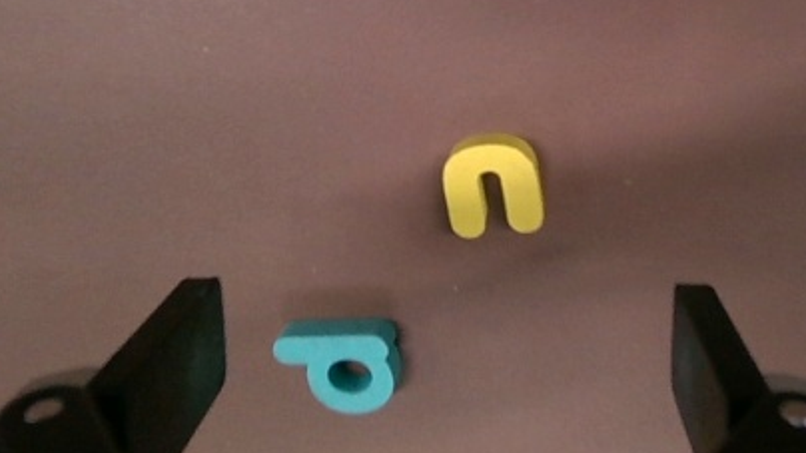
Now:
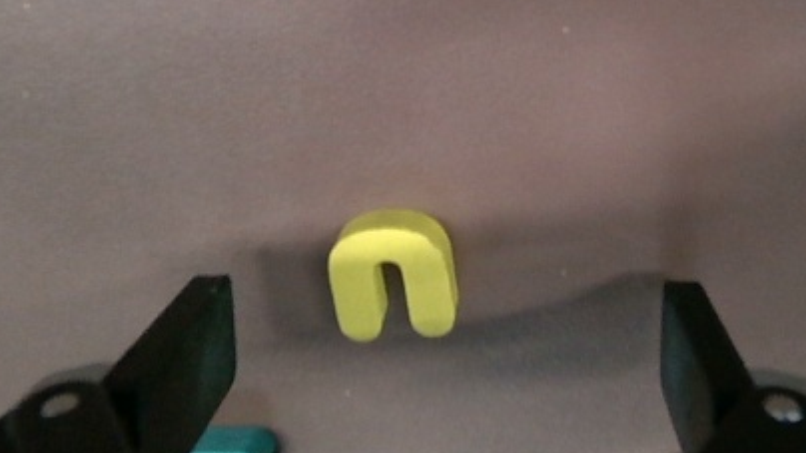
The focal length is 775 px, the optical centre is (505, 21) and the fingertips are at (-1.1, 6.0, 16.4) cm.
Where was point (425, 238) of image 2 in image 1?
[520, 153]
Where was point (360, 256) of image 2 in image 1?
[467, 167]
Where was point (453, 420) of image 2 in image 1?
[543, 304]
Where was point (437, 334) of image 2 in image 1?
[530, 230]
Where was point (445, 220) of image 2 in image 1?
[535, 141]
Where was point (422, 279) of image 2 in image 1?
[517, 186]
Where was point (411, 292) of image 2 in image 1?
[508, 197]
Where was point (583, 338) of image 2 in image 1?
[648, 235]
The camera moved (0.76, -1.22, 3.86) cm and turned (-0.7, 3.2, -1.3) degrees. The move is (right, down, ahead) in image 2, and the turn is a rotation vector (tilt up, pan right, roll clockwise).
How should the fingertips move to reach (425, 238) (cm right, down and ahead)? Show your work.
In image 1: (520, 153)
Lens distortion: small
Without the rotation = (520, 153) rotated by (0.7, -3.2, 1.3) degrees = (474, 143)
Disparity in y = 143 − 238 = -95 px
Pixels from centre = 143 − 21 = 122 px
Depth = (focal length × move down − pixels from centre × move ahead) / disparity = (775 × (-1.22) − 122 × 3.86) / (-95) = (-945.5 − 470.92) / (-95) = -1416.42 / (-95) = 14.9 cm
Right of the camera = (x − centre x) × depth / focal length = (425 − 505) × 14.9 / 775 = -1.5 cm
Down from the camera = (y − centre y) × depth / focal length = (238 − 21) × 14.9 / 775 = 4.2 cm
From the fingertips = (right, down, depth) − fingertips = (-1.5, 4.2, 14.9) − (-1.1, 6.0, 16.4) = (-0.4, -1.8, -1.5) cm
Would closing now pinch that exact spot? no
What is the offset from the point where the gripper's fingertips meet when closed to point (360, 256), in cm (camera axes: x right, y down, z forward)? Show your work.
In image 1: (467, 167)
Lens distortion: small
Without the rotation = (467, 167) rotated by (0.7, -3.2, 1.3) degrees = (420, 156)
Disparity in y = 156 − 256 = -100 px
Pixels from centre = 156 − 21 = 135 px
Depth = (focal length × move down − pixels from centre × move ahead) / disparity = (775 × (-1.22) − 135 × 3.86) / (-100) = (-945.5 − 521.1) / (-100) = -1466.6 / (-100) = 14.7 cm
Right of the camera = (x − centre x) × depth / focal length = (360 − 505) × 14.7 / 775 = -2.8 cm
Down from the camera = (y − centre y) × depth / focal length = (256 − 21) × 14.7 / 775 = 4.5 cm
From the fingertips = (right, down, depth) − fingertips = (-2.8, 4.5, 14.7) − (-1.1, 6.0, 16.4) = (-1.7, -1.5, -1.7) cm
Would closing now pinch that exact spot? maybe
